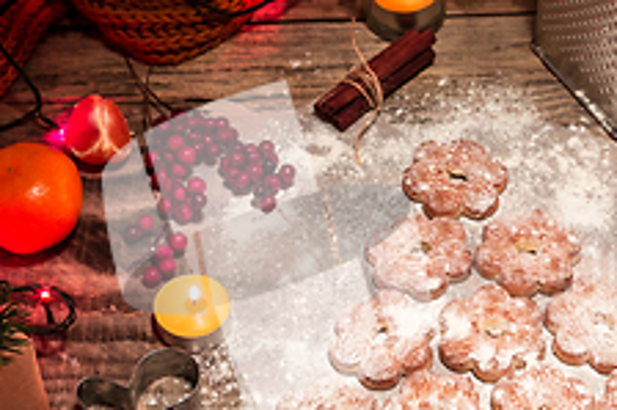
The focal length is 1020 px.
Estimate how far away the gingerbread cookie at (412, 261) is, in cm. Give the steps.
Edges: (366, 256), (472, 256)
True span ≈ 5.7 cm
Span in the image = 472 - 366 = 106 px
Distance from the camera = focal length * true span / span in the image = 1020 * 5.7 / 106 = 54.8 cm
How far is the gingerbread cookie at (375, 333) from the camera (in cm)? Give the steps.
Edges: (328, 350), (431, 350)
True span ≈ 5.3 cm
Span in the image = 431 - 328 = 103 px
Distance from the camera = focal length * true span / span in the image = 1020 * 5.3 / 103 = 52.5 cm
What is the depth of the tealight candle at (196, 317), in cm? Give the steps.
Edges: (153, 310), (230, 310)
True span ≈ 4.0 cm
Span in the image = 230 - 153 = 77 px
Distance from the camera = focal length * true span / span in the image = 1020 * 4.0 / 77 = 53.0 cm
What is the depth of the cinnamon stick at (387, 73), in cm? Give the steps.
Edges: (323, 119), (434, 33)
True span ≈ 8.3 cm
Span in the image = sqrt((434 - 323)^2 + (119 - 33)^2) = 140 px
Distance from the camera = focal length * true span / span in the image = 1020 * 8.3 / 140 = 60.5 cm
